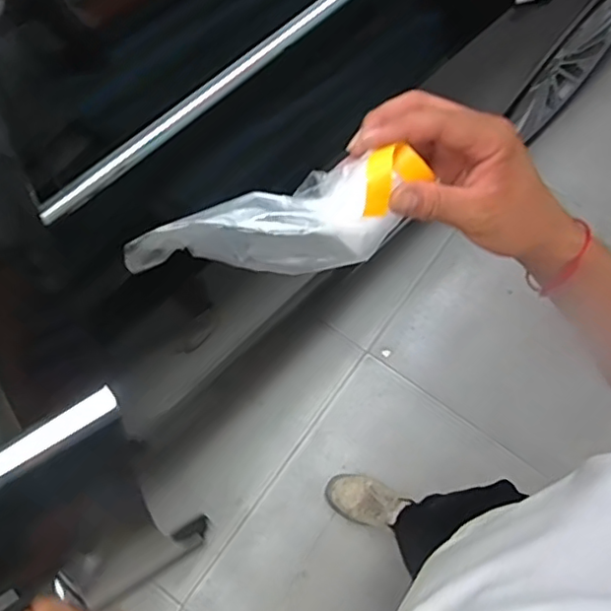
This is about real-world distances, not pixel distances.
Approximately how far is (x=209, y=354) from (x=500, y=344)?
0.79 meters

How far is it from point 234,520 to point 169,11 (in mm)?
1655

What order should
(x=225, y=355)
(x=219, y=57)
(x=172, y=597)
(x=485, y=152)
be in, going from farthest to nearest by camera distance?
(x=219, y=57)
(x=225, y=355)
(x=172, y=597)
(x=485, y=152)

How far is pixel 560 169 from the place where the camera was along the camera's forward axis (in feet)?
5.62

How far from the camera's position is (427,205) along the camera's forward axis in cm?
35.6

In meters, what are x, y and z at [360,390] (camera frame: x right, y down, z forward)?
(0.149, 0.232, 1.609)

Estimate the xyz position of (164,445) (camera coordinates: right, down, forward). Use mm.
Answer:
(-337, 335, 1409)

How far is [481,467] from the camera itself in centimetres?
155.8

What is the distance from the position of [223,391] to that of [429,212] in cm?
122.4

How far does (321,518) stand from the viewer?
1.52 meters

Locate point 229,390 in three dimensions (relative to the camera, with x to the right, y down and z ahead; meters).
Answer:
(-0.197, 0.220, 1.525)

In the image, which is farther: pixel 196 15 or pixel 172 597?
pixel 196 15

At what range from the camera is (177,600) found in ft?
4.44

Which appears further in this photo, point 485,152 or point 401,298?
point 401,298

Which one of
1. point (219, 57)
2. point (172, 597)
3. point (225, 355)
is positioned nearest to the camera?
point (172, 597)

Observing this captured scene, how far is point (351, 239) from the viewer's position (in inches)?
14.49

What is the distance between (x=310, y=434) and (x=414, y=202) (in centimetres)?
128.0

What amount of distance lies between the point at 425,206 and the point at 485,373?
137.5 cm

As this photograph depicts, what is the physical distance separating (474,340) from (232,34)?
128.0cm

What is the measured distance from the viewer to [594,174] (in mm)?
1703

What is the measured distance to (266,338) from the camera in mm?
1576

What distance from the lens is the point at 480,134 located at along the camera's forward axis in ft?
1.17

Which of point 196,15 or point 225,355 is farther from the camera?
point 196,15
